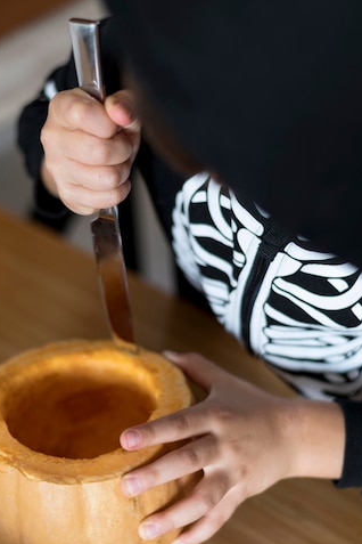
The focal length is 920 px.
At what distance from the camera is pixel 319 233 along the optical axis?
1.34 feet

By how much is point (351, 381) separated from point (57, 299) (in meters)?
0.30

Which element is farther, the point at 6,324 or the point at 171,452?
the point at 6,324

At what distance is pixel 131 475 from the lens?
57 cm

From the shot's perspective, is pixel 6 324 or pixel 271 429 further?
pixel 6 324

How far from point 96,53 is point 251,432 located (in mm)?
286

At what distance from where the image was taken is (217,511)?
63 centimetres

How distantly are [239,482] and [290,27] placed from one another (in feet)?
1.19

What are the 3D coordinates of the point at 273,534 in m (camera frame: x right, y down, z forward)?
(0.07, 0.20, 0.68)

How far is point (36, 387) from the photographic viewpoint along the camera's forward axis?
2.21 ft

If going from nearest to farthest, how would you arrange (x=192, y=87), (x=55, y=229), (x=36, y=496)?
(x=192, y=87) < (x=36, y=496) < (x=55, y=229)

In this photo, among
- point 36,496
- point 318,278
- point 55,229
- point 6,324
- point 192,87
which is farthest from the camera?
point 55,229

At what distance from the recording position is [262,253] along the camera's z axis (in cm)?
72

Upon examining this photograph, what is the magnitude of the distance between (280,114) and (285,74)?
0.02 metres

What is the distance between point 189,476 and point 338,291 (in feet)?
0.61

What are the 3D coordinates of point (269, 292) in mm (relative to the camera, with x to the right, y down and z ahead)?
(71, 16, 738)

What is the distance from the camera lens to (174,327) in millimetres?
881

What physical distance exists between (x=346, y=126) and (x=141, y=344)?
491 mm

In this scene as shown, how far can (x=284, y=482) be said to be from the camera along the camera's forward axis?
0.73m

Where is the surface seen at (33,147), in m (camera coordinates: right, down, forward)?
(-0.14, -0.11, 0.85)

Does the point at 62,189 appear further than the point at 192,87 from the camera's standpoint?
Yes

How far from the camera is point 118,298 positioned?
70 centimetres

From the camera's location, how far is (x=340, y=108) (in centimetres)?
39
